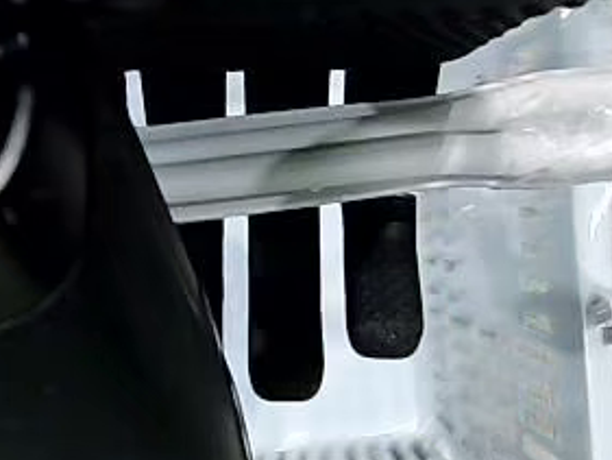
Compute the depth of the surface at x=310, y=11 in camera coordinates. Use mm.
62
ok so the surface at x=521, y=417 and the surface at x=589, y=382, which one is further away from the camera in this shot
surface at x=521, y=417
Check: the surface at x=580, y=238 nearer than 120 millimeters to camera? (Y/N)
N
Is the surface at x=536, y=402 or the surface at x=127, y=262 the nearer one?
surface at x=127, y=262
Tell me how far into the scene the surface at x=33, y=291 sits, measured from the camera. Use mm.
50
